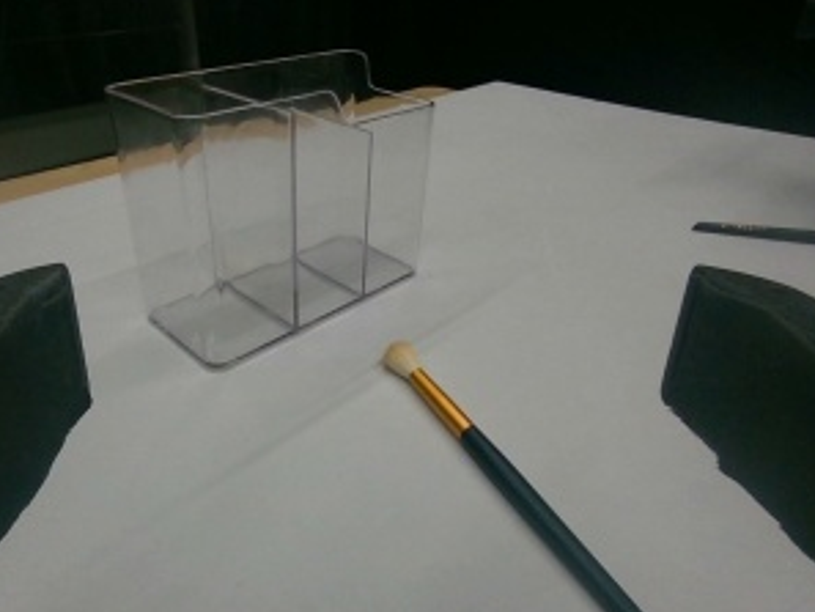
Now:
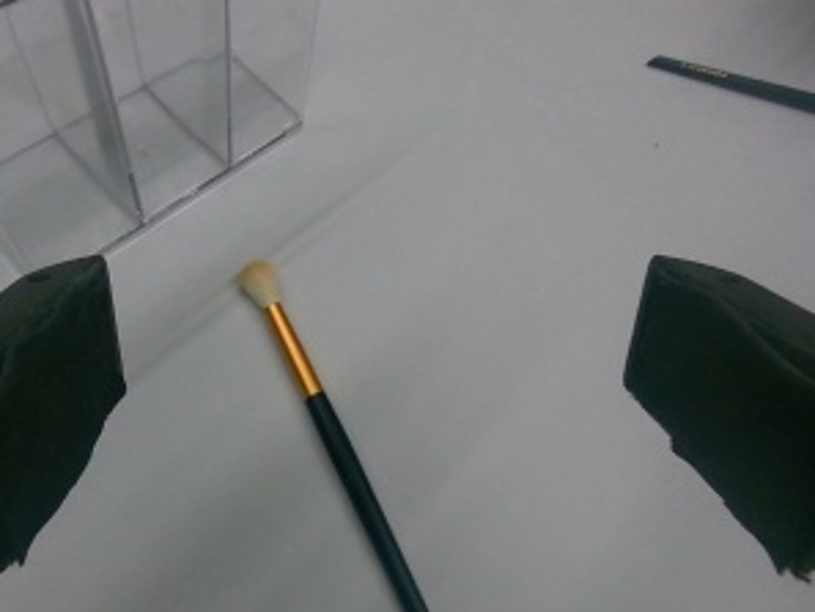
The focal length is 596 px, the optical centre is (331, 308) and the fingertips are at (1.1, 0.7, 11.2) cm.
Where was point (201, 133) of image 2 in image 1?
[338, 278]
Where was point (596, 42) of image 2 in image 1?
[643, 220]
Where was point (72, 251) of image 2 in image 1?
[239, 348]
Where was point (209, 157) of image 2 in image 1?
[345, 292]
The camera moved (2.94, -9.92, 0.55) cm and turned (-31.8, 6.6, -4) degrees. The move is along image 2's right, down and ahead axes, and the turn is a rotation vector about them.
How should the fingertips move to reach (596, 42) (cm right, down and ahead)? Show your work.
In image 1: (643, 220)
Lens distortion: small
With the camera's turn undone = (643, 220) rotated by (31.8, -6.6, 4) degrees = (648, -147)
Parallax in y = -147 − 42 = -189 px
Pixels from centre = -147 − 308 = -455 px
Depth = (focal length × move down − pixels from centre × move ahead) / parallax = (596 × (-9.92) − (-455) × 0.55) / (-189) = (-5912.32 − (-250.25)) / (-189) = -5662.07 / (-189) = 30.0 cm
Right of the camera ≈ 13.4 cm
Down from the camera ≈ -13.5 cm
From the fingertips = (right, down, depth) − fingertips = (13.4, -13.5, 30.0) − (1.1, 0.7, 11.2) = (12.3, -14.2, 18.8) cm
Between the fingers? no
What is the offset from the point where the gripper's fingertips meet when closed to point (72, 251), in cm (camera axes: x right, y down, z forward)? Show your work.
In image 1: (239, 348)
Lens distortion: small
With the camera's turn undone = (239, 348) rotated by (31.8, -6.6, 4) degrees = (158, -24)
Parallax in y = -24 − 251 = -275 px
Pixels from centre = -24 − 308 = -332 px
Depth = (focal length × move down − pixels from centre × move ahead) / parallax = (596 × (-9.92) − (-332) × 0.55) / (-275) = (-5912.32 − (-182.6)) / (-275) = -5729.72 / (-275) = 20.8 cm
Right of the camera = (x − centre x) × depth / focal length = (72 − 331) × 20.8 / 596 = -9.0 cm
Down from the camera = (y − centre y) × depth / focal length = (251 − 308) × 20.8 / 596 = -2.0 cm
From the fingertips = (right, down, depth) − fingertips = (-9.0, -2.0, 20.8) − (1.1, 0.7, 11.2) = (-10.1, -2.7, 9.6) cm
Between the fingers? no
